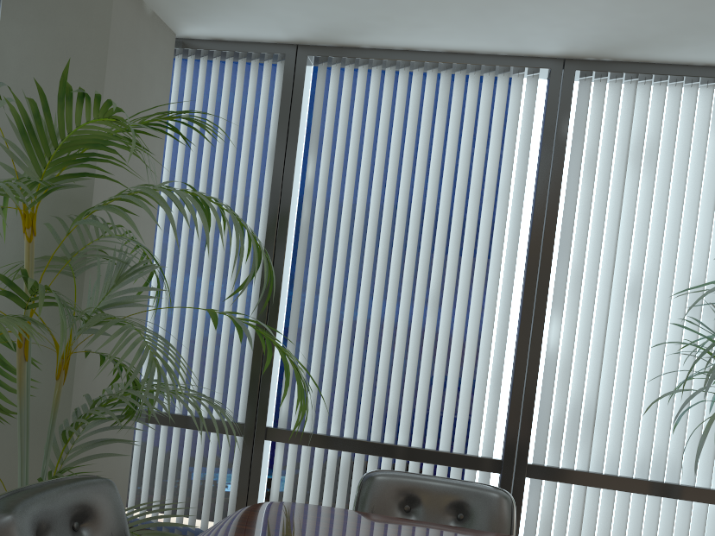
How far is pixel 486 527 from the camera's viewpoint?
2962mm

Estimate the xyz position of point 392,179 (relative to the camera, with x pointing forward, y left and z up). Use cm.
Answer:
(456, -20, 51)

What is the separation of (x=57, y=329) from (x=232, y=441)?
4.46ft

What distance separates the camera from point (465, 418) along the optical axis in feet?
14.4

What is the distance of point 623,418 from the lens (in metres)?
4.25

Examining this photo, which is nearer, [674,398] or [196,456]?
[674,398]

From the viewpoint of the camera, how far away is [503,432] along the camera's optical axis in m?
4.39

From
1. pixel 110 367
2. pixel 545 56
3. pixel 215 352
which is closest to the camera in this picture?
pixel 110 367

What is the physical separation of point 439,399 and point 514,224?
1.09m

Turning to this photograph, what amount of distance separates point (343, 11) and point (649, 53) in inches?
64.1

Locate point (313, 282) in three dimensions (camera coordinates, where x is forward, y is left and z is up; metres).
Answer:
(4.57, 0.27, -0.09)

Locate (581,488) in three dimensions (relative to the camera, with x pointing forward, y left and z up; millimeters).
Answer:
(4261, -1270, -1246)

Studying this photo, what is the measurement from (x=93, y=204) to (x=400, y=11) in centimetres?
182

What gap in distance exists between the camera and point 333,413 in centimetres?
451

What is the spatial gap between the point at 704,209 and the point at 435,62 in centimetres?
170

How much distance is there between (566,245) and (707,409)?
1194 millimetres

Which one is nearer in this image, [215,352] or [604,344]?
[604,344]

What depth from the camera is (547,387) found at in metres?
4.34

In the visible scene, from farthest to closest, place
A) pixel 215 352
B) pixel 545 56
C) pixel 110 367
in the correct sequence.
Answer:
pixel 215 352 → pixel 545 56 → pixel 110 367

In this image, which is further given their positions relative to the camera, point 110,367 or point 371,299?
point 371,299

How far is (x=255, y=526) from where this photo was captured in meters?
2.46

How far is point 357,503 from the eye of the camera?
3067 mm

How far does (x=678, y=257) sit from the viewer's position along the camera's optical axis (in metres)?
4.33
